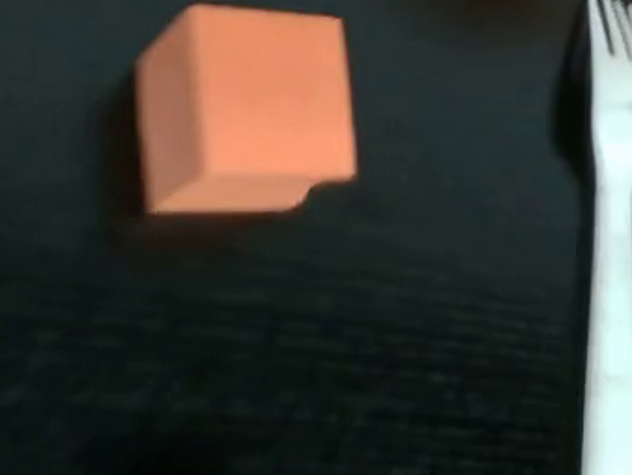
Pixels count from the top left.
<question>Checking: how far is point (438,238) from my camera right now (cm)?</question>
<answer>Its depth is about 31.1 cm.</answer>
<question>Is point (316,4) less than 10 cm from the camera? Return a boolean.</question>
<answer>False</answer>
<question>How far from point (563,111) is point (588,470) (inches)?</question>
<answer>approx 4.3 in</answer>
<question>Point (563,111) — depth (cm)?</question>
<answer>Approximately 34.4 cm.</answer>
